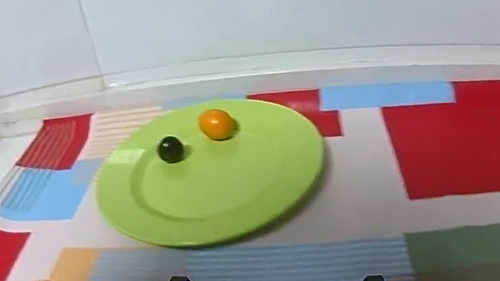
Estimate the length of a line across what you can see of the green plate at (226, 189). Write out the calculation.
Physical size ~ 21.7 cm
Edge pixels: (96, 198), (323, 148)
Apparent size = sqrt((323 - 96)**2 + (198 - 148)**2) = 232 px
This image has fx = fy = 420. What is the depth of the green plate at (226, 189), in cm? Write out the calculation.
Distance from the camera = focal length * physical size / apparent size = 420 * 21.7 / 232 = 39.3 cm
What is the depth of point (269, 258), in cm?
31.1
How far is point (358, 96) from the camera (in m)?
0.465
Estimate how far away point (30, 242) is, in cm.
35.2
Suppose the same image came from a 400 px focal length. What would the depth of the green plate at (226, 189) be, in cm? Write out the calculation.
Distance from the camera = focal length * physical size / apparent size = 400 * 21.7 / 232 = 37.4 cm
